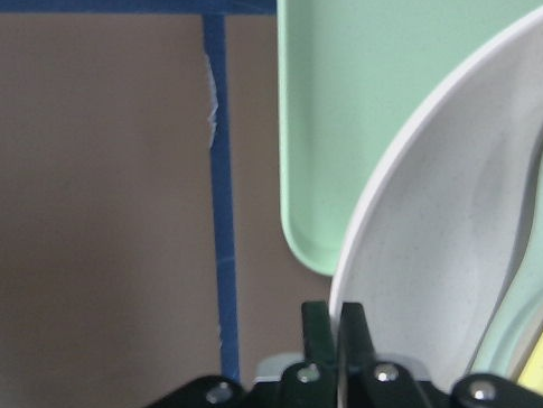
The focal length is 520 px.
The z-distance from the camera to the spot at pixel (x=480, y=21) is 254 millimeters.
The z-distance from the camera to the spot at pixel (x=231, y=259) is 256 millimeters.
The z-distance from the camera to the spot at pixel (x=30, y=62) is 210 millimeters.
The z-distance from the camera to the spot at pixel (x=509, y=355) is 182 millimeters.
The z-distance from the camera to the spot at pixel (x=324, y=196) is 260 millimeters.
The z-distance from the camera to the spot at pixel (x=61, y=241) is 231 millimeters.
